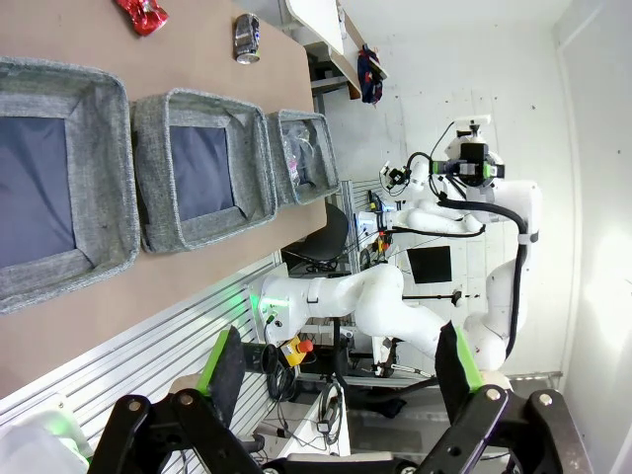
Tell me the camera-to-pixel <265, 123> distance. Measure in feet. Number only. 2.2
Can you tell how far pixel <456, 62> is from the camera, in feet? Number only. 9.9
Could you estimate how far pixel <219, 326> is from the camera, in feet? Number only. 2.8
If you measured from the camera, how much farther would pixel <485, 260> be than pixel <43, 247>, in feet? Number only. 10.0
